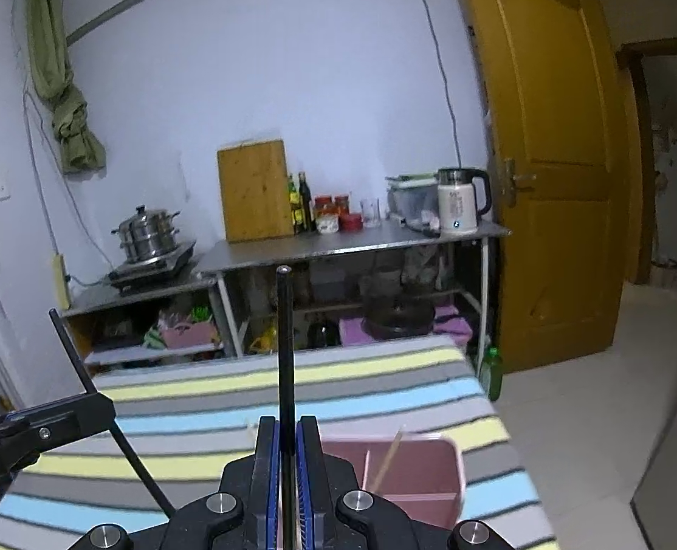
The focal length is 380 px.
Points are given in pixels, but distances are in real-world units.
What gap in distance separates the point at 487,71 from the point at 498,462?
139.1 cm

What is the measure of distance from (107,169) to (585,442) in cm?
245.9

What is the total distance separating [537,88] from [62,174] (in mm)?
2128

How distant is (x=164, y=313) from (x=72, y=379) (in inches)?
21.00

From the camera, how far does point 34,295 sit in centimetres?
111.8

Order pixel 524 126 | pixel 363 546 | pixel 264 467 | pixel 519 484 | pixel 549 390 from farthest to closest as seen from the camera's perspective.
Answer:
pixel 549 390
pixel 524 126
pixel 519 484
pixel 264 467
pixel 363 546

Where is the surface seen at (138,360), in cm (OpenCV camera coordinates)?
(-82.1, 33.4, 135.4)

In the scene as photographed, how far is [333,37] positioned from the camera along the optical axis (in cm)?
148.0

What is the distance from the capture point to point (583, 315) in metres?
1.59

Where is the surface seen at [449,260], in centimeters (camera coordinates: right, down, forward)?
(52.2, -7.9, 171.3)

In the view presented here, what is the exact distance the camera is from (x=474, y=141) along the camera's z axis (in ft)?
5.45

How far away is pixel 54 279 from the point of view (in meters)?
1.24

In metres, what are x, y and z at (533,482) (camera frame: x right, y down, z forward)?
(0.720, 0.677, 1.034)

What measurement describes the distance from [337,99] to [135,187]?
3.409 ft

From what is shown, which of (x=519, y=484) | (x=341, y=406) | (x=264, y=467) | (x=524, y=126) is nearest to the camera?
(x=264, y=467)

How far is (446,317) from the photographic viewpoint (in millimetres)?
1500

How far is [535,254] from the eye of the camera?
4.780 ft

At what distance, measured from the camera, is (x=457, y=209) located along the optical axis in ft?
4.23

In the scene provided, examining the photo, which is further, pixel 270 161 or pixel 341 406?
pixel 270 161

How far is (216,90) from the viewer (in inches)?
59.72

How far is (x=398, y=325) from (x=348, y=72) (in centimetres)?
113.7

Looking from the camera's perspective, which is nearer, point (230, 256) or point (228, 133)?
point (230, 256)

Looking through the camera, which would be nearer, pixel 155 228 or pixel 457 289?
pixel 155 228
